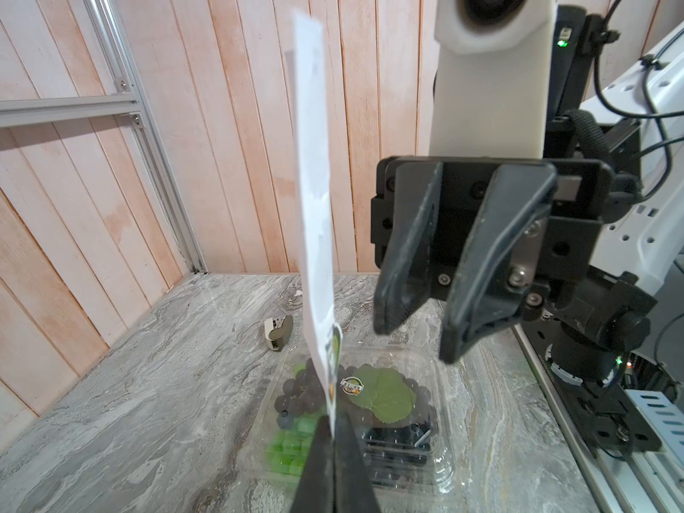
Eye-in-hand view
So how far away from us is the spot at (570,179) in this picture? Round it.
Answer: About 12 centimeters.
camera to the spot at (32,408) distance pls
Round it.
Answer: About 42 centimeters.
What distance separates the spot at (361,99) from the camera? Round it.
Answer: About 57 centimeters.
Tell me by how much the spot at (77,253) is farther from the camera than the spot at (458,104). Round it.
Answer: About 37 centimeters.
